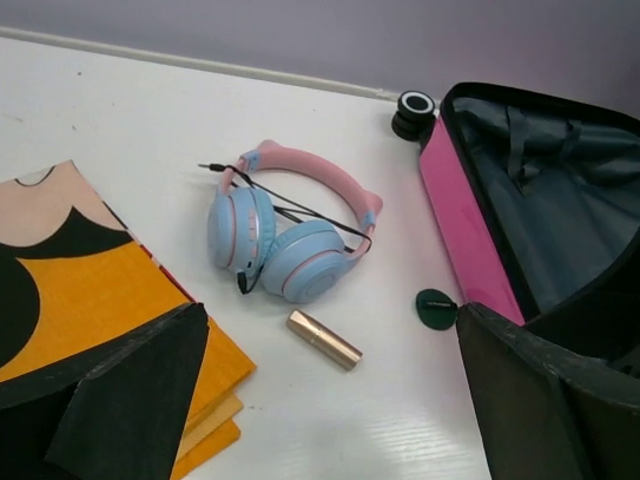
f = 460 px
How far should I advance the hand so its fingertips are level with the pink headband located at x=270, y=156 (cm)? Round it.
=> 35 cm
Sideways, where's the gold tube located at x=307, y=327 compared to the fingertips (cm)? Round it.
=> Left 3 cm
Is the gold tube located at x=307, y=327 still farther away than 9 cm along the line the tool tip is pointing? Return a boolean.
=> True
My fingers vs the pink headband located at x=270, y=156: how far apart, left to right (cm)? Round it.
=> Left 8 cm
